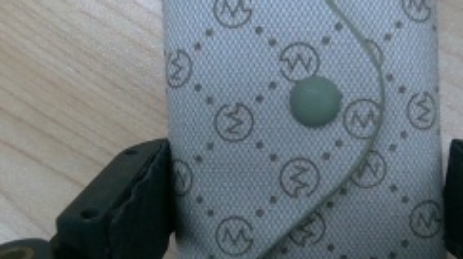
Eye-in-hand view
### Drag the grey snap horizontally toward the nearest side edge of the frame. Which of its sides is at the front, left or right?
right

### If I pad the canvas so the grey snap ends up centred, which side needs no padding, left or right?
left

